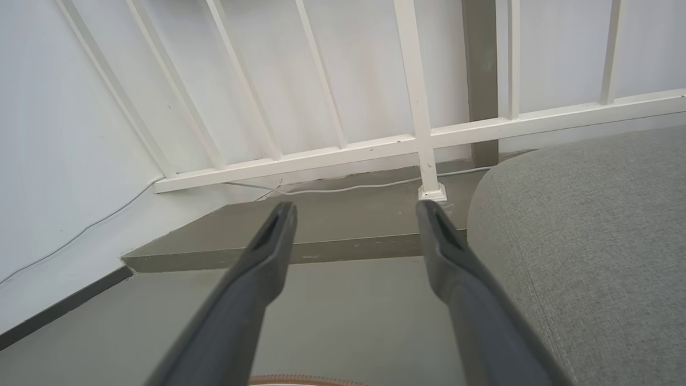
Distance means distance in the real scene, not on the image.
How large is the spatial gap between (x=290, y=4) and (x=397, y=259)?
2.471 ft

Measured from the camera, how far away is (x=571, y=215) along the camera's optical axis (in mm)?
290

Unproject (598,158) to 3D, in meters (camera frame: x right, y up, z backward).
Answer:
(0.293, 0.040, -0.336)

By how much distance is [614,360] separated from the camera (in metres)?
0.19

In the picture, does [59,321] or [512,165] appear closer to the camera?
[512,165]

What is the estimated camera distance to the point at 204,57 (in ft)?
3.02

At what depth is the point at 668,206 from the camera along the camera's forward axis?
24.9cm

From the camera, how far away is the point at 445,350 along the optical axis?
540 mm

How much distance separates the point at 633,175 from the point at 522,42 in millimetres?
619

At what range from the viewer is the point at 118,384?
67.2 cm

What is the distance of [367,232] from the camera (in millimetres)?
760

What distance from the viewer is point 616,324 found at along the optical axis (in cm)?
20.2

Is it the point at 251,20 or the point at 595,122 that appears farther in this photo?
the point at 251,20

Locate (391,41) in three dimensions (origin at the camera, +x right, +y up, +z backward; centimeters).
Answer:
(13.8, 42.7, -84.0)

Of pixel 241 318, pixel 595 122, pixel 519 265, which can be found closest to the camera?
pixel 241 318

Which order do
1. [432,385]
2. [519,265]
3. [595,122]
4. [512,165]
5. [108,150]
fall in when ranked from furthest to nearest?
[108,150], [595,122], [432,385], [512,165], [519,265]

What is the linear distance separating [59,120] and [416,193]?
97.9 cm

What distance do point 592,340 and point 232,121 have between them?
105.9cm

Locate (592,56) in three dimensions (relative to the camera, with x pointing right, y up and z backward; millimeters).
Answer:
(640, 352, -740)

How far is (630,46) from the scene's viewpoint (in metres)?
0.72

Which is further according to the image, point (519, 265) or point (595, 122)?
point (595, 122)

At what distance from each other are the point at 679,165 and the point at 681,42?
2.451ft

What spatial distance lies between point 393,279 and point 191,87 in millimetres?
831
